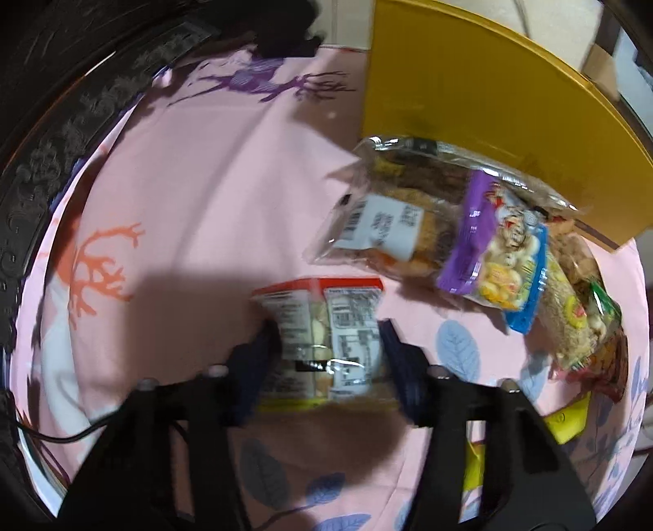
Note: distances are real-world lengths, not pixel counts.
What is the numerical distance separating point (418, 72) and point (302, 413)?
0.188 m

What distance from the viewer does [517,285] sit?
0.348ft

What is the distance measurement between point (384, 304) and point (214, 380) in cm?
9.2

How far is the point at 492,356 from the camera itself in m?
0.116

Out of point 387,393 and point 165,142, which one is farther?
point 165,142

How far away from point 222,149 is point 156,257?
103mm

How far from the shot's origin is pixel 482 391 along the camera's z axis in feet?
0.218

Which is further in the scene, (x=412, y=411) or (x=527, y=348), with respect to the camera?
(x=527, y=348)

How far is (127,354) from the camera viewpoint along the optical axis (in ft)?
0.368

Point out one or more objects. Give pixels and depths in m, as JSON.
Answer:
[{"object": "yellow box", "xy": [469, 94], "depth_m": 0.101}, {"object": "tabletop", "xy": [196, 213], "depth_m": 0.155}, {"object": "red-edged snack packet", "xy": [323, 327], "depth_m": 0.102}, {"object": "white label", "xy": [388, 221], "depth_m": 0.120}]

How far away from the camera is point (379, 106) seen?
0.132 m

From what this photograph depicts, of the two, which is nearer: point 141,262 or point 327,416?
point 327,416

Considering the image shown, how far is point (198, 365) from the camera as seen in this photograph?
0.377ft

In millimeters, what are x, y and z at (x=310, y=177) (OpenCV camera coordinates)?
(-10, -57, 166)

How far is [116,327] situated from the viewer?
0.116m

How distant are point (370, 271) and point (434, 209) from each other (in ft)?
0.160

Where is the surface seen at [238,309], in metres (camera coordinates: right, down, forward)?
(-0.047, 0.026, 0.129)

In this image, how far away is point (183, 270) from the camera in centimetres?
13.8
